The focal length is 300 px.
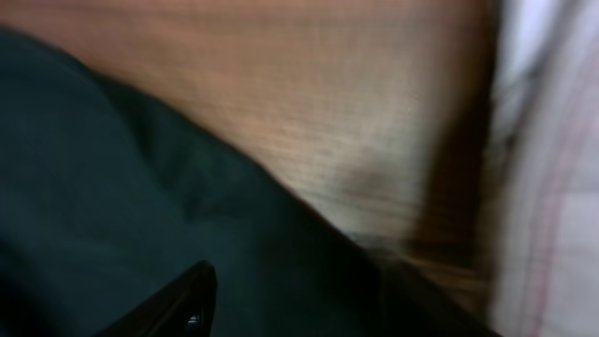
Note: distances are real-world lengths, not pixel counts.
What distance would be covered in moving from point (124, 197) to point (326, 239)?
0.110 m

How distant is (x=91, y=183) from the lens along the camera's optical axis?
0.167 meters

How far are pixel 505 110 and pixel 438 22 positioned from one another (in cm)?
4.8

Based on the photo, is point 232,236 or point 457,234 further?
point 232,236

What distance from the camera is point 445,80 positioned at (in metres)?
0.131

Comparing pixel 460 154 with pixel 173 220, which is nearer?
pixel 460 154

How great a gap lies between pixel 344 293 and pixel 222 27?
14.3cm

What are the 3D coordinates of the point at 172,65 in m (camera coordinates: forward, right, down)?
(0.163, -0.067, -0.055)

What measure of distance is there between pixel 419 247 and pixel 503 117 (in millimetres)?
64

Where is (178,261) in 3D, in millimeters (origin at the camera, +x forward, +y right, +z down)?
(150, -59, 47)

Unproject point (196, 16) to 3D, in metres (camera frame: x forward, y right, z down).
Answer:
(0.163, -0.054, -0.081)

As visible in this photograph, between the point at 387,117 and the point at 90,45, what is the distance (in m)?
0.175

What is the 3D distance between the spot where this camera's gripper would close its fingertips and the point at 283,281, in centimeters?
4.5

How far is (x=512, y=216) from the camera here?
4.73 inches

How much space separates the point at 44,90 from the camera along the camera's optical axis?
181 mm

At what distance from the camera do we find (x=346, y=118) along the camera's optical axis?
0.457ft

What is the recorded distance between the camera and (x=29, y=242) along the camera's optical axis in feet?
0.558

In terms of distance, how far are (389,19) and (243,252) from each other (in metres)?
0.127

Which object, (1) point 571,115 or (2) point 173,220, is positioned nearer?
(1) point 571,115

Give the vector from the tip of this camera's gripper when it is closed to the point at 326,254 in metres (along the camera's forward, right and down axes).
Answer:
(0.038, 0.013, 0.003)

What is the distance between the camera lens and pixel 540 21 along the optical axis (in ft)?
0.397

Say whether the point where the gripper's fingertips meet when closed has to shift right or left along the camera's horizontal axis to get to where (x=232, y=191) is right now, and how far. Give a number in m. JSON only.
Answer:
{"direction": "left", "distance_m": 0.031}

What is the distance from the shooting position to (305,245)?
13.6cm

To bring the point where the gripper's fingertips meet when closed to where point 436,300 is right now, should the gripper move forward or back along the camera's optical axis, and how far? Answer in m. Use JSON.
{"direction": "back", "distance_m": 0.029}

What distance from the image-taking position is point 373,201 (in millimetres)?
133
